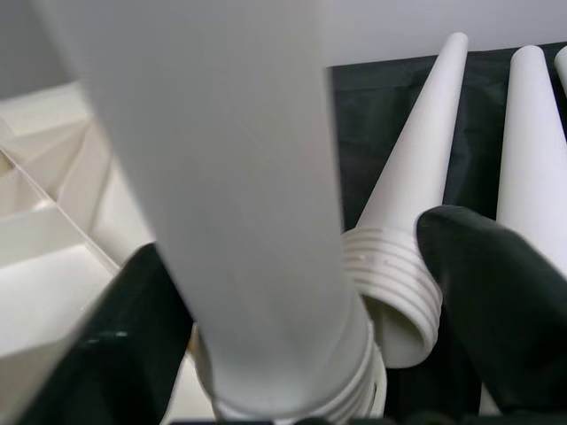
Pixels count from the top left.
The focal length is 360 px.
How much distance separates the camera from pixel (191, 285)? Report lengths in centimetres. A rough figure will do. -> The camera is 7 centimetres from pixel (191, 285).
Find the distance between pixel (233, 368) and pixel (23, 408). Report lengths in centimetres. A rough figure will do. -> It's about 3 centimetres.
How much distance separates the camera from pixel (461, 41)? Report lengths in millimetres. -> 384 millimetres from the camera.
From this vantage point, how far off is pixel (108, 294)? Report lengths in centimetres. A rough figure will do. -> It's 7 centimetres away.
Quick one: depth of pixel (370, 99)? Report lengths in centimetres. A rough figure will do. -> It's roughly 44 centimetres from the lens.
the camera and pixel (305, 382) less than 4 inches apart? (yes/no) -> Yes
